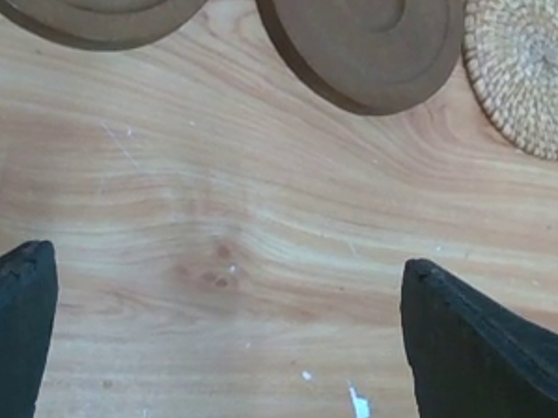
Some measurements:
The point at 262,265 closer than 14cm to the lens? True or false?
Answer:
false
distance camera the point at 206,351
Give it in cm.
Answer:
26.2cm
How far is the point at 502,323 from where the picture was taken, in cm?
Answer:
10.8cm
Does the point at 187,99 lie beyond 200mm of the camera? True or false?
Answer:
true
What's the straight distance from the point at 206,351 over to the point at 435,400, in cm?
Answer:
14.6cm
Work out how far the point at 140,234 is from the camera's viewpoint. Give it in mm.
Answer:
255mm
